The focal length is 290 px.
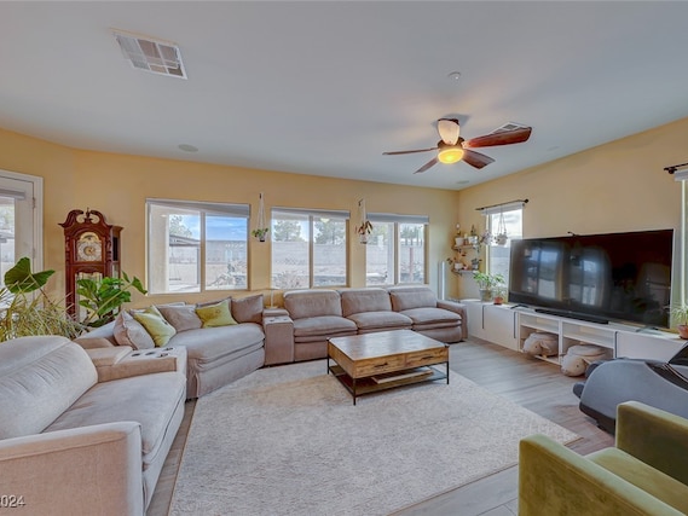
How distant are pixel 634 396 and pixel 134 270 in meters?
5.43

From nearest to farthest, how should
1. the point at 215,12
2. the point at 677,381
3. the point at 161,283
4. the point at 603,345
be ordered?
1. the point at 215,12
2. the point at 677,381
3. the point at 603,345
4. the point at 161,283

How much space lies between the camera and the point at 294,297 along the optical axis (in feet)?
14.5

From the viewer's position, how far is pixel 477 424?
2.39 m

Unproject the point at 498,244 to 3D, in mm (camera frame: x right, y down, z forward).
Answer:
(2647, -226, 4922)

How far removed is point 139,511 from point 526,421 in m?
2.74

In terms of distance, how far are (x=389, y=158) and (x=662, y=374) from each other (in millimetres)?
3347

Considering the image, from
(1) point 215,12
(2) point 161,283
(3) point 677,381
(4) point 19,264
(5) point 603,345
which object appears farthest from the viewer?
(2) point 161,283

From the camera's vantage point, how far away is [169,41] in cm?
181

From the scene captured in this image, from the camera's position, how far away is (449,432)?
90.5 inches

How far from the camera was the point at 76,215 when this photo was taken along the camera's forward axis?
339cm

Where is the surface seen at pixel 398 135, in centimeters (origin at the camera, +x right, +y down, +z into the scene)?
(62, -137, 324)

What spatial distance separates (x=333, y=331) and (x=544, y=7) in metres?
3.57

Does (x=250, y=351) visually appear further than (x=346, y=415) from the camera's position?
Yes

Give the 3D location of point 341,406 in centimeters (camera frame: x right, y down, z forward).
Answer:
(-2, 139, 268)

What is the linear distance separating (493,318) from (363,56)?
4.18 metres

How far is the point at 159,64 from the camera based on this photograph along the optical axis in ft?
6.69

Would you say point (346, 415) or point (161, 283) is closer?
point (346, 415)

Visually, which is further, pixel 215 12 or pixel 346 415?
pixel 346 415

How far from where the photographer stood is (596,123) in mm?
2967

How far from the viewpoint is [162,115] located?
279cm

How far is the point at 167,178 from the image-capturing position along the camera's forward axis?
4.11m

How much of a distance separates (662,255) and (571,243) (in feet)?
2.79
